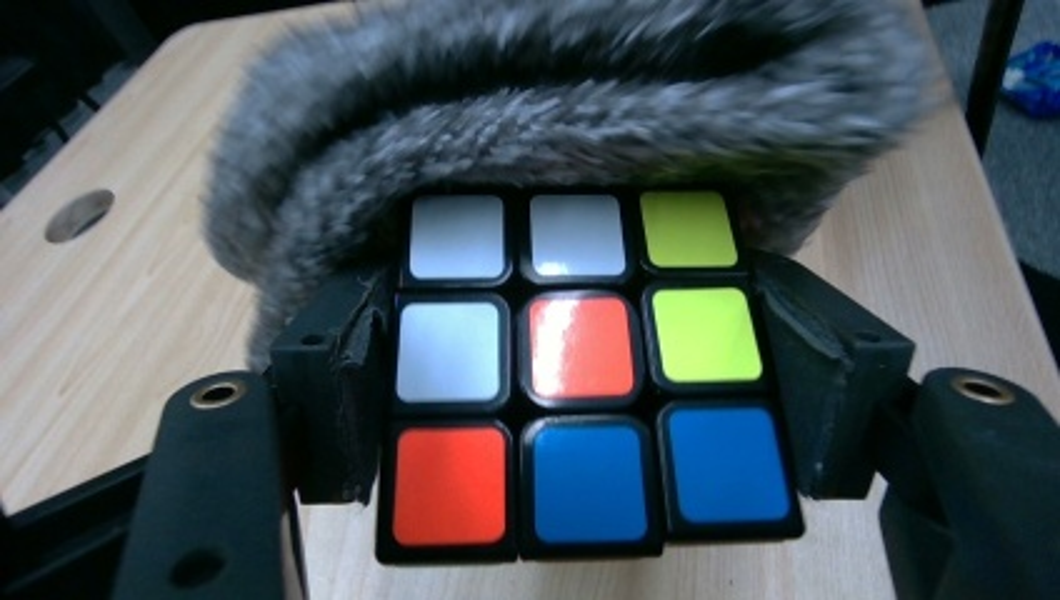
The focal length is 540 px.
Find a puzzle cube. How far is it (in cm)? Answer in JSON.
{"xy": [581, 376], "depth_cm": 8.3}
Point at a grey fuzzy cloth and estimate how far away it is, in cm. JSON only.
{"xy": [551, 113], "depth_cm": 9.7}
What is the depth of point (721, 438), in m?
0.079
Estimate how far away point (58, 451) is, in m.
0.250
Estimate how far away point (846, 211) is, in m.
0.231
